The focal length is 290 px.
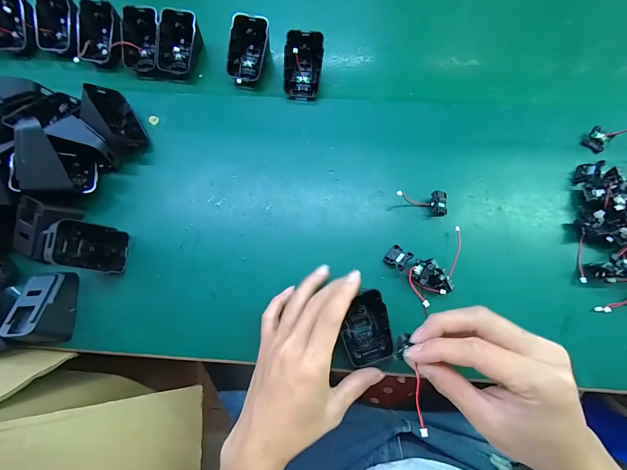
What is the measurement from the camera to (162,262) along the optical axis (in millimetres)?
302

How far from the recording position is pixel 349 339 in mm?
277

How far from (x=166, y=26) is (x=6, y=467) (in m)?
0.437

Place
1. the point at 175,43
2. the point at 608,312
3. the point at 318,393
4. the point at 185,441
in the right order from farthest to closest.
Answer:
the point at 175,43 → the point at 185,441 → the point at 608,312 → the point at 318,393

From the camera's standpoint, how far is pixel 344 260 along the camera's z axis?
30.6 centimetres

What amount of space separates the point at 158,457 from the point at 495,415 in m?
0.307

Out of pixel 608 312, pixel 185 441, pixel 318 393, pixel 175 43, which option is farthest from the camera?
pixel 175 43

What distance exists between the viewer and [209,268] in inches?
11.75

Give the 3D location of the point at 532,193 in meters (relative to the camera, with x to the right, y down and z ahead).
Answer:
(0.238, -0.045, 0.312)

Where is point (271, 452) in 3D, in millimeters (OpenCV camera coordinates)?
(-31, 162, 213)

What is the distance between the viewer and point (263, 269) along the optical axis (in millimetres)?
304

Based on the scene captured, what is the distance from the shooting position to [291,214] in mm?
312

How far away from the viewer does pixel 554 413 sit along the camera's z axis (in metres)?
0.170

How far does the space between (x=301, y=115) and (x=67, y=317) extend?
1.064 feet

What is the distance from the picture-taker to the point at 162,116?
1.124 ft

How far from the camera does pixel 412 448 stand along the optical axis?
346 mm

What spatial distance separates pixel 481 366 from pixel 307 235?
18.9 centimetres

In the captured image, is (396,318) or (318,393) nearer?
(318,393)

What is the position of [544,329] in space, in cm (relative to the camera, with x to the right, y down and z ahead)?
(22.1, 9.1, 27.5)

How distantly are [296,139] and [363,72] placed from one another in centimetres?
12.7

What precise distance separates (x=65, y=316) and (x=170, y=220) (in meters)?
0.133

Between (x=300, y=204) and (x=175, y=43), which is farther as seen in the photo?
(x=175, y=43)

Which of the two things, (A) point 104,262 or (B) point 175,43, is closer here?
(A) point 104,262
